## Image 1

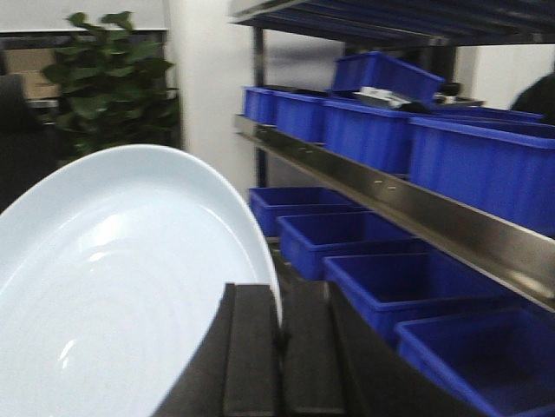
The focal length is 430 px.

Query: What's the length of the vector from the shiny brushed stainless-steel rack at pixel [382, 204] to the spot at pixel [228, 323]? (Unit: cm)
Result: 100.6
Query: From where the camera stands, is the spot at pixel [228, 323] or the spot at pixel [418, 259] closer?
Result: spot at pixel [228, 323]
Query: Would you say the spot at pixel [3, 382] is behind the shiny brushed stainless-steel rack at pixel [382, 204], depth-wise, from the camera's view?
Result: no
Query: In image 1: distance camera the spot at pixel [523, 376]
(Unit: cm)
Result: 118.9
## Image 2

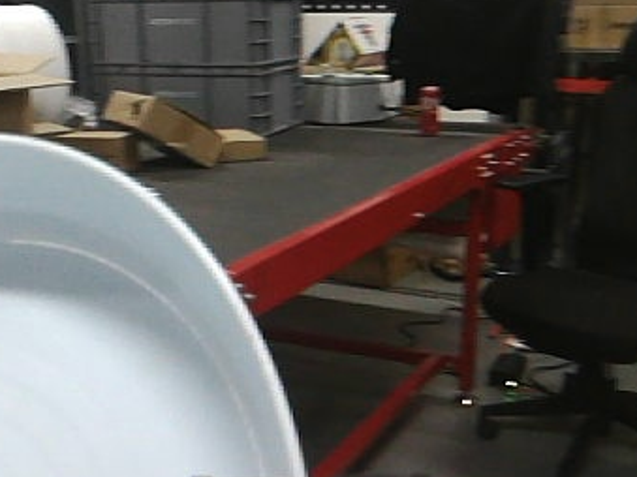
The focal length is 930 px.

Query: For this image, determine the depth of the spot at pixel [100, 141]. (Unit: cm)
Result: 225.5
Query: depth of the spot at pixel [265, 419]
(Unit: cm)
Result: 14.8
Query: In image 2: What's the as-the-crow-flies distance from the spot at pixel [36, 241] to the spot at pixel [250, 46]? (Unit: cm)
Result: 258.5
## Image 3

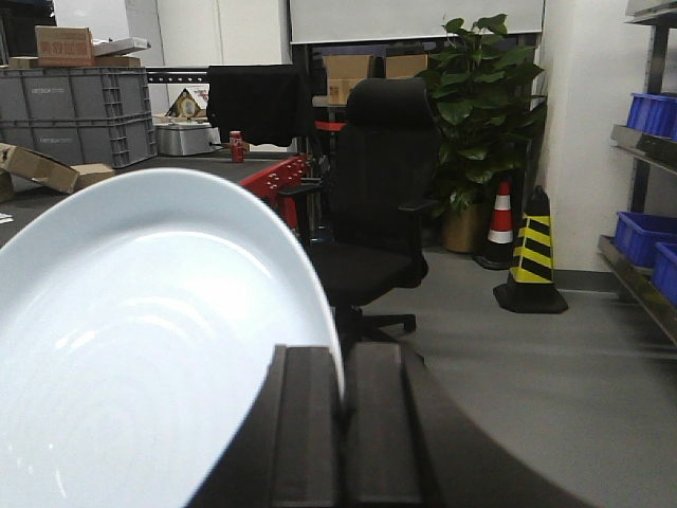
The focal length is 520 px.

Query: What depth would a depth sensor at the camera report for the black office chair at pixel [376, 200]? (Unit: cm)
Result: 210.7
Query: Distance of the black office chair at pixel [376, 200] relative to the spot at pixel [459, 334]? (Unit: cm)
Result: 71.0
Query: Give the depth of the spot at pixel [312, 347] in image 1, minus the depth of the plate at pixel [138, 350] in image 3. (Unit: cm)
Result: -9.1
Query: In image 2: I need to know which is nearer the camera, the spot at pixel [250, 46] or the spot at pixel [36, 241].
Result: spot at pixel [36, 241]
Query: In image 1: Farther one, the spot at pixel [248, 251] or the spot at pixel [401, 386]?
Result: spot at pixel [248, 251]
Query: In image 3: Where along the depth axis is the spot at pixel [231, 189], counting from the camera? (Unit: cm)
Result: 18.9
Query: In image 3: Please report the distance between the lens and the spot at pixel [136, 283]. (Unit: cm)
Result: 19.1
